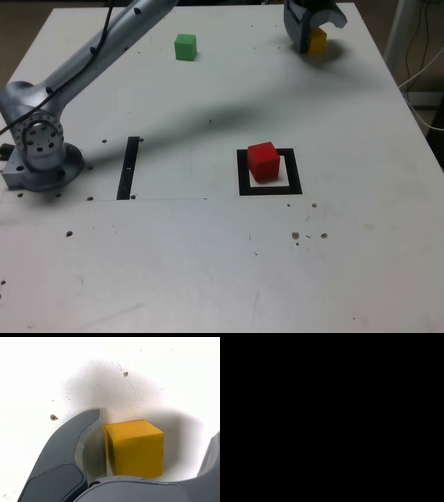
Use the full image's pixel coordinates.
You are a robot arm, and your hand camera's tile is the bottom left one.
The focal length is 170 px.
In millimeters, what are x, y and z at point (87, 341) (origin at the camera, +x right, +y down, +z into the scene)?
(-18, -64, 135)

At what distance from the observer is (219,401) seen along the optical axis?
172mm

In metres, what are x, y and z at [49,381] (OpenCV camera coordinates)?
(-0.051, -0.032, 0.137)

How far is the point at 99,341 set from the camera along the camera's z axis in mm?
137

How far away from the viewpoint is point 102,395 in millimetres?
149

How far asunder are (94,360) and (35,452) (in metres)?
0.10

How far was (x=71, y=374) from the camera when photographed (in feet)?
0.46

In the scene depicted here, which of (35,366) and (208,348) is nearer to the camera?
(35,366)

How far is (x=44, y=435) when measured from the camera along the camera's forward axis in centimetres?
14.8

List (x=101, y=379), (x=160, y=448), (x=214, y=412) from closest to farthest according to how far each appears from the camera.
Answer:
(x=160, y=448)
(x=101, y=379)
(x=214, y=412)

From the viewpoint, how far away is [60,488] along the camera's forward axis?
0.06 m

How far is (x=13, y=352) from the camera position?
0.13 m

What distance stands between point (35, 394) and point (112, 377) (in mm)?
68

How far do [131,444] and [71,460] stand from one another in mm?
53

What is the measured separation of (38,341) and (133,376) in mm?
83

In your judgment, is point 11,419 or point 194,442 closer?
point 11,419

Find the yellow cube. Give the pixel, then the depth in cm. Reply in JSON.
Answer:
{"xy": [136, 449], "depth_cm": 11.9}

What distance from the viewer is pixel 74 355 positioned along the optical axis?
0.447 feet
